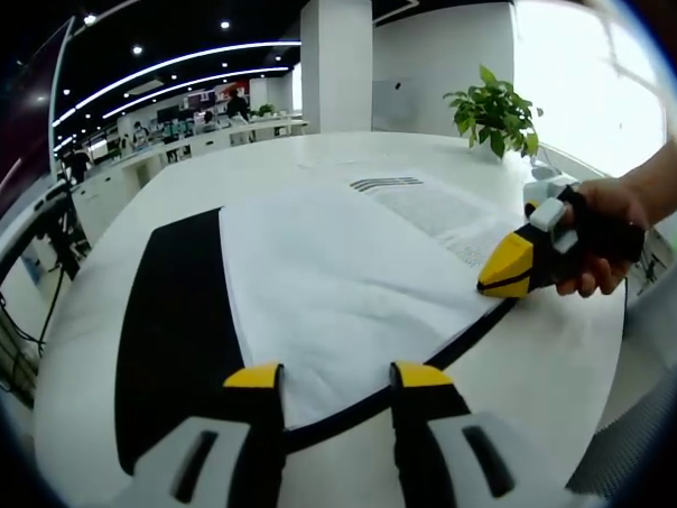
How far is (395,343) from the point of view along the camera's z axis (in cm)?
13.3

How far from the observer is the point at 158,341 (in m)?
0.129

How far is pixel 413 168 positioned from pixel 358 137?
20.45 inches

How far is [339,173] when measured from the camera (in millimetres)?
428

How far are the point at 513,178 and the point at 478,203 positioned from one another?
0.396m

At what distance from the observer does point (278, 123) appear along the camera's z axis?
2276 mm

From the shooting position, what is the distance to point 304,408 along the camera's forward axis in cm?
10.2

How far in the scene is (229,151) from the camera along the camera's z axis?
0.759 meters

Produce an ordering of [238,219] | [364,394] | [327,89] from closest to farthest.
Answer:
[364,394] < [238,219] < [327,89]

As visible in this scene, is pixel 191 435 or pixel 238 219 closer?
pixel 191 435

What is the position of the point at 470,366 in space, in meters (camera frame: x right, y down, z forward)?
(0.083, 0.070, 0.119)

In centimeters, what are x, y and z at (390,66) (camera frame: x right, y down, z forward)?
(77.9, -280.9, 265.1)

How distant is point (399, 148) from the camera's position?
2.253ft

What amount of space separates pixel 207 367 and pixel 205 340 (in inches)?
0.87

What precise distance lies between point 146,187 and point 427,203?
730 mm

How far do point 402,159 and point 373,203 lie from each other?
0.331m

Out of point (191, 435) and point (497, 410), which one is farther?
point (497, 410)

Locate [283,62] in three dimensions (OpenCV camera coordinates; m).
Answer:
(-1.514, -5.291, 4.776)

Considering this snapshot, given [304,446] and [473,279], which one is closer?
[304,446]

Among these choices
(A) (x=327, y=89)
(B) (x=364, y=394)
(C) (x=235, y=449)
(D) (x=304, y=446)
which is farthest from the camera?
(A) (x=327, y=89)

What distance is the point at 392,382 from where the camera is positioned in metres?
0.104

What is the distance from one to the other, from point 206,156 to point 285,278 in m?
0.828

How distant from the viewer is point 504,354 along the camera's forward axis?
12.0 cm
